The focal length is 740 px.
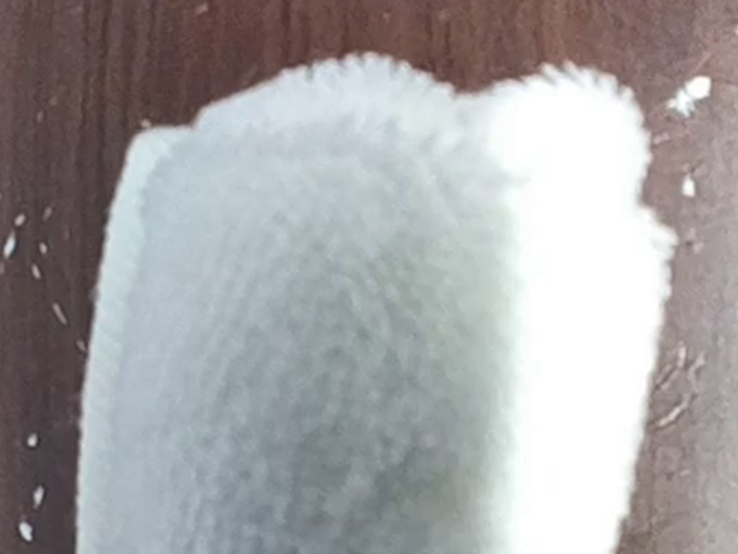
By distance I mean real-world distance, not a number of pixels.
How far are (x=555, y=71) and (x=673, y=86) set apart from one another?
0.056 feet

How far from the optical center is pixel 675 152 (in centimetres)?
9.5

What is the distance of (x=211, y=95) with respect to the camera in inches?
4.54

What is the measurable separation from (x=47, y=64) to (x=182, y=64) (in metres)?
0.031

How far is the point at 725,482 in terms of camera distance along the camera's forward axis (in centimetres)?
8.7

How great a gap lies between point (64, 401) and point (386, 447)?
0.069 meters

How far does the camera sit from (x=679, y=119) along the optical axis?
0.096m

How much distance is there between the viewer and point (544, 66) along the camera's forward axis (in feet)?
0.334

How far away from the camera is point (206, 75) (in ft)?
0.381

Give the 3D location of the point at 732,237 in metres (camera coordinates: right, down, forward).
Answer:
(0.049, -0.006, 0.092)

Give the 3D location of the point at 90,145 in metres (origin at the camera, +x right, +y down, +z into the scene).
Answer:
(-0.047, -0.024, 0.120)

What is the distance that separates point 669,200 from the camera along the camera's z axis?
9.5 cm

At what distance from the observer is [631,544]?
89 millimetres

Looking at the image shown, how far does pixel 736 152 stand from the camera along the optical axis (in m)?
0.093

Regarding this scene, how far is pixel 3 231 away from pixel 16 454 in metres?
0.041

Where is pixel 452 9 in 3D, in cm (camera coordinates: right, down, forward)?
(1.3, -4.0, 10.7)
